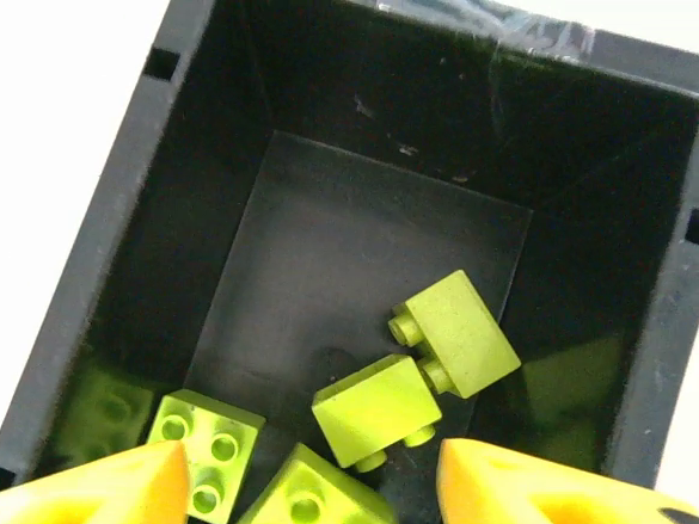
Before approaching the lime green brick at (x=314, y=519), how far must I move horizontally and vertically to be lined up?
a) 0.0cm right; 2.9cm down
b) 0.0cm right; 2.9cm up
a
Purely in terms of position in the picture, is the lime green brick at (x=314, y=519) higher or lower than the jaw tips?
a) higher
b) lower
b
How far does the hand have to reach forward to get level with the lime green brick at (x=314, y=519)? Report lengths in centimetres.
1.0cm
